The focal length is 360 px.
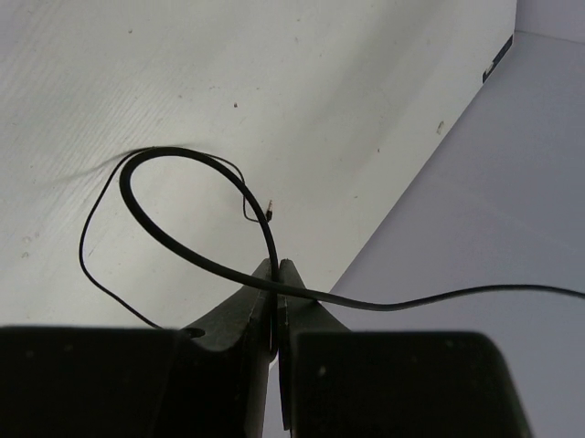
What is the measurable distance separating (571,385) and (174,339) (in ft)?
2.50

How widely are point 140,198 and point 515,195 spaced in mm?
690

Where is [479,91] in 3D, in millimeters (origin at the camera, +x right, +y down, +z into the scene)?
(420, -299, 798)

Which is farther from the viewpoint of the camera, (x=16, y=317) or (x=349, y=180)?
(x=349, y=180)

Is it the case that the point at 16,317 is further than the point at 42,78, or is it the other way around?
the point at 16,317

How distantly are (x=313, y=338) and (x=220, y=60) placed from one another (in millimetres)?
347

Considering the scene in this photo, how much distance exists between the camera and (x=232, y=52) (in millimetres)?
336

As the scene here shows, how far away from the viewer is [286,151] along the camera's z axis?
1.514ft

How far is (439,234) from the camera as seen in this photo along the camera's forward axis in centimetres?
74.8

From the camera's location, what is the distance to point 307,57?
0.40m

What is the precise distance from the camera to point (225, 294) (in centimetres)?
53.2

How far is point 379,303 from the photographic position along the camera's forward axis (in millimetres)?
782

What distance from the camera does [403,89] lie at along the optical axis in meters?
0.58

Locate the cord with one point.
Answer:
(183,161)

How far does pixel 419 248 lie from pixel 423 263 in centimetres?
3.3

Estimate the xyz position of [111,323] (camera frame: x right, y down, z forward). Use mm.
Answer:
(-208, 113, 406)

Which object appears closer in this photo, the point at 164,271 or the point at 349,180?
the point at 164,271

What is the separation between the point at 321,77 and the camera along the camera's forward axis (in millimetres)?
435
